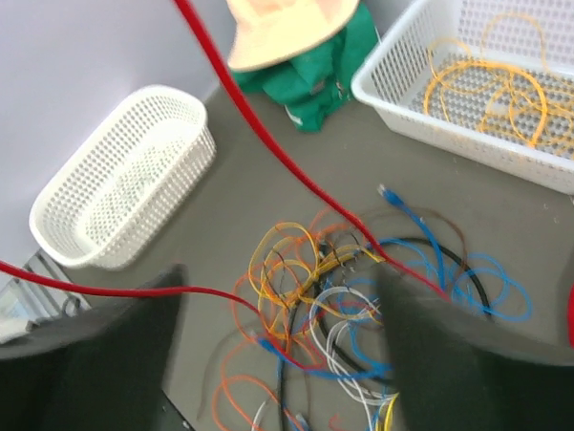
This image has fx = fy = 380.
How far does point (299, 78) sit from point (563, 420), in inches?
23.9 inches.
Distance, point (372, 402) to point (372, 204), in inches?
10.4 inches.
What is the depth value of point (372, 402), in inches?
16.7 inches.
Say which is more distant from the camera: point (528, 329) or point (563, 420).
Point (528, 329).
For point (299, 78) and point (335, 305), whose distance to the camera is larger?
Point (299, 78).
